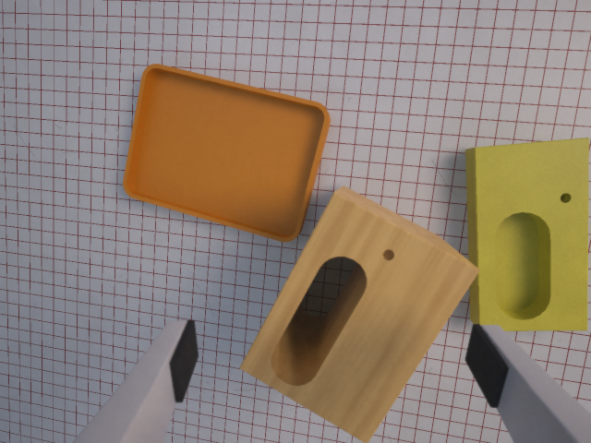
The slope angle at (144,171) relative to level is 0 degrees.
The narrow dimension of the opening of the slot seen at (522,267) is 25 millimeters.
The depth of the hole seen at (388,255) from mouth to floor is 4 millimeters.
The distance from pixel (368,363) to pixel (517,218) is 113 millimeters.
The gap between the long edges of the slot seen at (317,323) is 19 millimeters.
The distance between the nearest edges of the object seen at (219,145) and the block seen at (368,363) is 9 millimeters.
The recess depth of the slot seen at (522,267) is 13 millimeters.
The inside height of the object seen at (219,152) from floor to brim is 8 millimeters.
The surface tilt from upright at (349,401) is 90 degrees.
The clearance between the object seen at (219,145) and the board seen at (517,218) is 71 millimeters.
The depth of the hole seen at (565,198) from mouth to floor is 6 millimeters.
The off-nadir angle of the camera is 12 degrees.
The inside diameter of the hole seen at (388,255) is 4 millimeters.
